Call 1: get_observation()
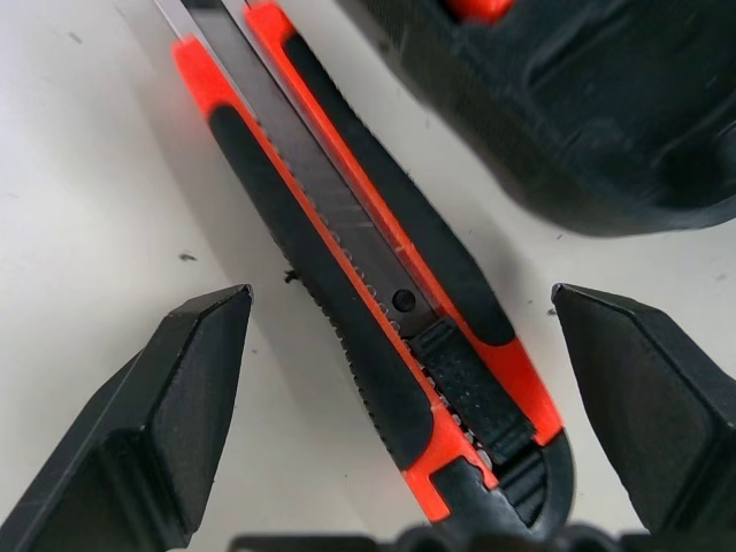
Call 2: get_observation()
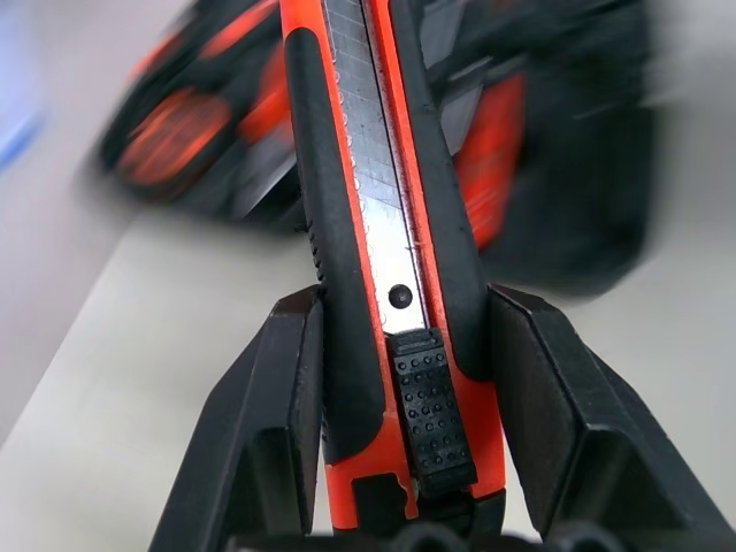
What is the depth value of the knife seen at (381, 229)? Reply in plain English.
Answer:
10.2 centimeters or so.
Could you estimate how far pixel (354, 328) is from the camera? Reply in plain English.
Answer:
The depth is 9.2 centimeters.
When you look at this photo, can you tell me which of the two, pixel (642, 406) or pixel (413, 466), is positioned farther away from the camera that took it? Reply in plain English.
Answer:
Pixel (413, 466) is the more distant one.
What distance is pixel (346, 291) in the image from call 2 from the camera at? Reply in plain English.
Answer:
Somewhere near 9.4 centimeters.
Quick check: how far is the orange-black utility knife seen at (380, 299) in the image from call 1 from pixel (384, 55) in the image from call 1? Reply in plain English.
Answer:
Around 6.5 centimeters.
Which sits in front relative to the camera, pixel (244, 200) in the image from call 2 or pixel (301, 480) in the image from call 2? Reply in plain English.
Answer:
Pixel (301, 480) in the image from call 2 is nearer.
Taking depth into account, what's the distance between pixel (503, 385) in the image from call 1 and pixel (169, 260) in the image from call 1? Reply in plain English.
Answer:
About 8.0 centimeters.
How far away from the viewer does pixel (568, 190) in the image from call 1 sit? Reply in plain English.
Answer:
Maybe 10.3 centimeters.
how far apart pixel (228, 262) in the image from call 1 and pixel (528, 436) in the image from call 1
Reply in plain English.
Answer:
~7.6 centimeters
